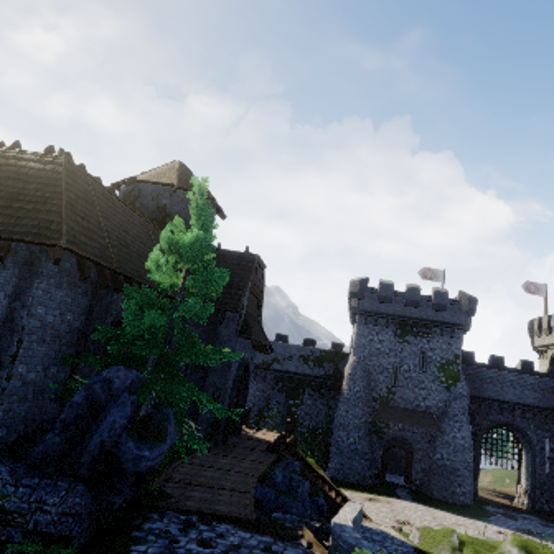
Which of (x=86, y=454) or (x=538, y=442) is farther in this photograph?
(x=538, y=442)

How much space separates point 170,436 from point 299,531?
4011mm

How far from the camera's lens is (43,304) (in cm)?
1506

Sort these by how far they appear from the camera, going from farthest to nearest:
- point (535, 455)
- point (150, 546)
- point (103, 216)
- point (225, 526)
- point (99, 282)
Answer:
point (535, 455), point (103, 216), point (99, 282), point (225, 526), point (150, 546)

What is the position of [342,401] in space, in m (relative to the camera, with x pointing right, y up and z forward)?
(5.95, -10.58, 49.58)

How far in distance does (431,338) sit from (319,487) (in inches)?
1071

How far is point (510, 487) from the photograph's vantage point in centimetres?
6540

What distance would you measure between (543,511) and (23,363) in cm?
4923

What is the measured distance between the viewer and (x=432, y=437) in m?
48.4

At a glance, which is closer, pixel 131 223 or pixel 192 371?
pixel 131 223

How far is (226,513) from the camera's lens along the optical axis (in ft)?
49.6

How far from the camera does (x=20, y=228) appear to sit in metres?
14.7

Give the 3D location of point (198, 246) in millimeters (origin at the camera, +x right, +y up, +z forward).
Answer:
(-2489, 1104, 17284)

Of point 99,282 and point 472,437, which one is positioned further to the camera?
point 472,437

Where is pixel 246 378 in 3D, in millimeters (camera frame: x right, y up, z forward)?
(-1544, -5120, 29958)

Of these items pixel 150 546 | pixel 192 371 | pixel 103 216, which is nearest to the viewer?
pixel 150 546

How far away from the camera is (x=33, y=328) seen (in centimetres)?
1487

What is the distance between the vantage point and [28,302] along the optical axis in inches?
576

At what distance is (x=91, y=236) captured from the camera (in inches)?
656

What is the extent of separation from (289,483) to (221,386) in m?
6.15

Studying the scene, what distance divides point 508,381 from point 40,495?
153 feet

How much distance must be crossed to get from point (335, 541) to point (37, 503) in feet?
22.0

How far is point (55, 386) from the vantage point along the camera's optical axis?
1548 centimetres
